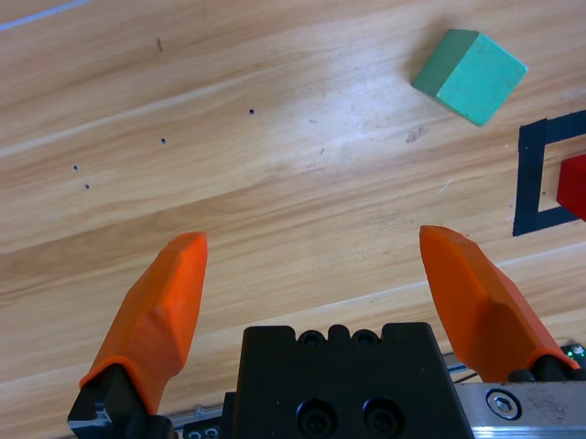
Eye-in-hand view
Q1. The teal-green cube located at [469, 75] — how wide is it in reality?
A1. 5.5 cm

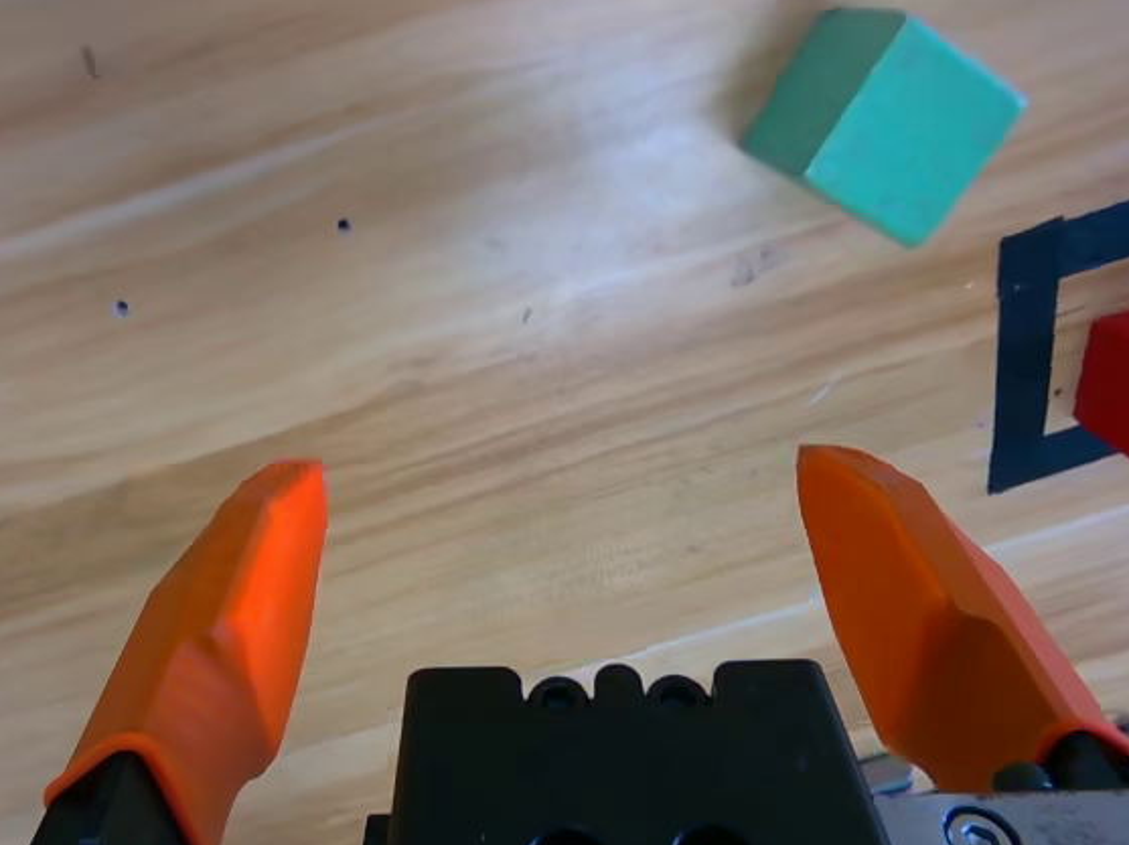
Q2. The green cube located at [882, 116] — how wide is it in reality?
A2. 5.6 cm

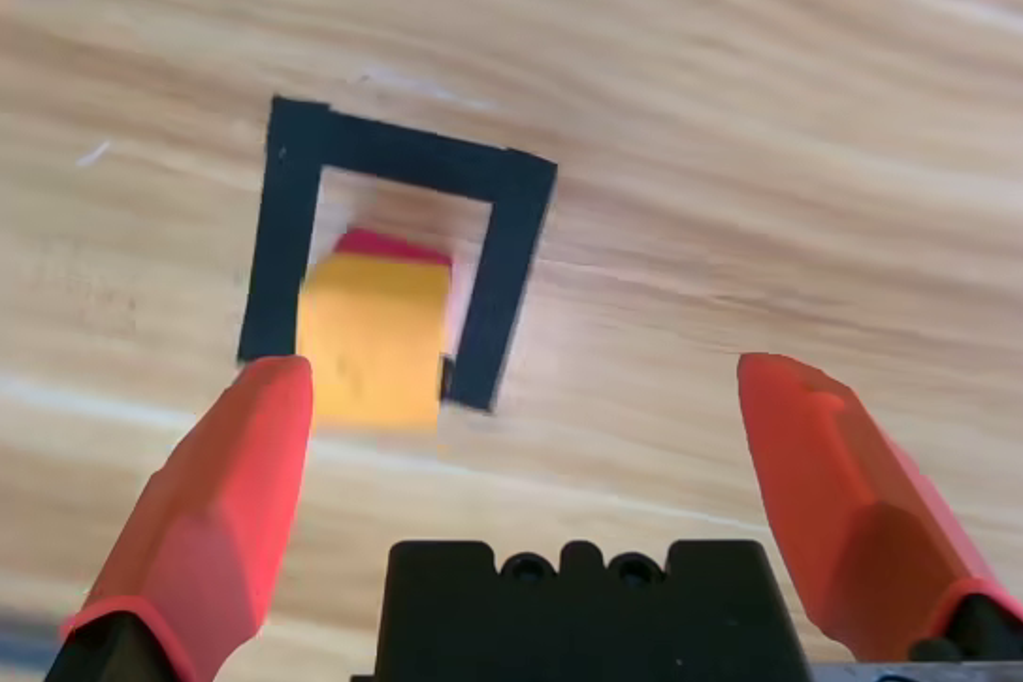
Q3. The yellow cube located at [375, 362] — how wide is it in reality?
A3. 4.0 cm

